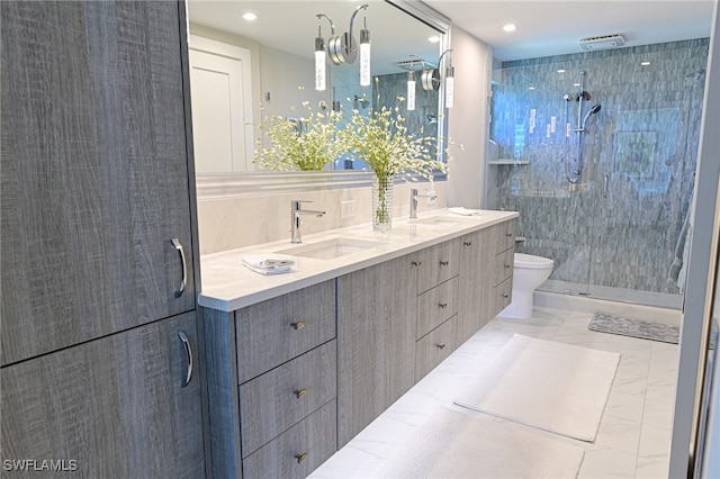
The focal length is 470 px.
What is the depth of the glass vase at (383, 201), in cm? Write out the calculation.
Endpoints: (383, 180), (383, 233)
Actual size ≈ 27.8 cm
Apparent size = 233 − 180 = 53 px
Distance = focal length × actual size ÷ apparent size = 470 × 27.8 ÷ 53 = 246.5 cm
